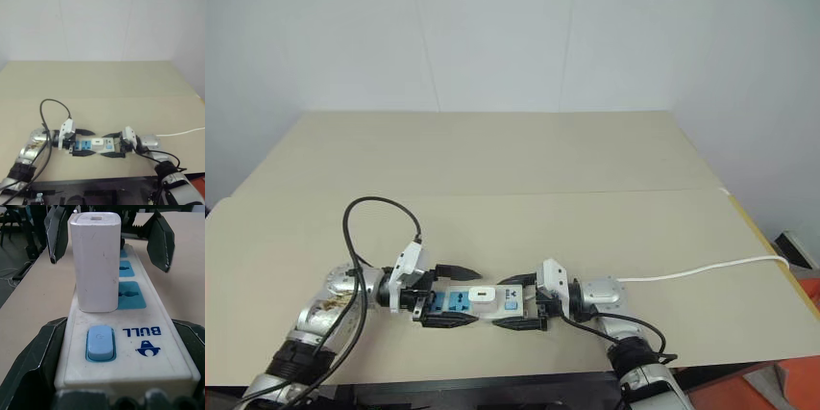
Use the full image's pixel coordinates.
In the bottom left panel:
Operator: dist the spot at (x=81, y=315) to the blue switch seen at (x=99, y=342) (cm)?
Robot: I get 2.5 cm.
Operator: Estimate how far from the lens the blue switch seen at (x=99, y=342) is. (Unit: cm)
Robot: Roughly 7.3 cm.
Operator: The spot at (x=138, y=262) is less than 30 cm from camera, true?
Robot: Yes
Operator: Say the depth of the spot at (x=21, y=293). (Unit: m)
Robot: That's 0.192 m.
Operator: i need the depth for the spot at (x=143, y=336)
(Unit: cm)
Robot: Around 7.8 cm.
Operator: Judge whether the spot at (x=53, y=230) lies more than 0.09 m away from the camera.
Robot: Yes
